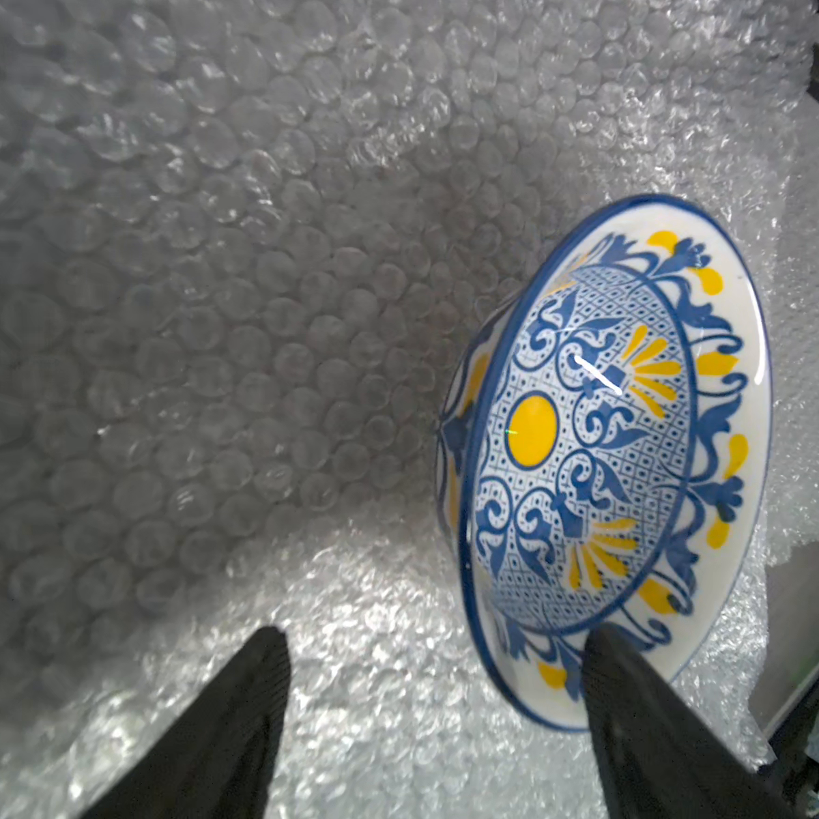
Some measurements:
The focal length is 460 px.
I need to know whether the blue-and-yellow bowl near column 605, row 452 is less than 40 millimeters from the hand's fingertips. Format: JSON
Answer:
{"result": false}
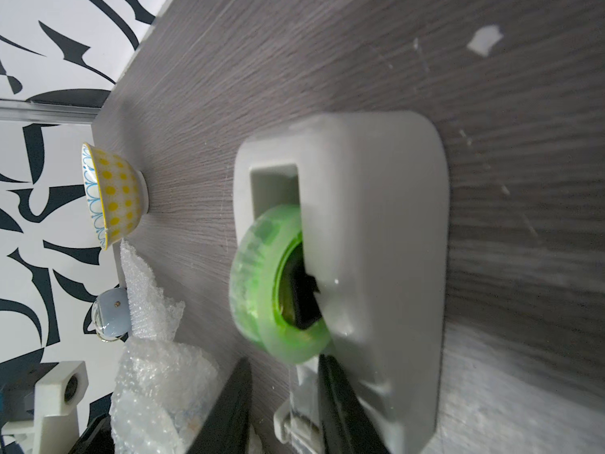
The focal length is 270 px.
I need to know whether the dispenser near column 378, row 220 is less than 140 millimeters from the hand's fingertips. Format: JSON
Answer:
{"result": true}
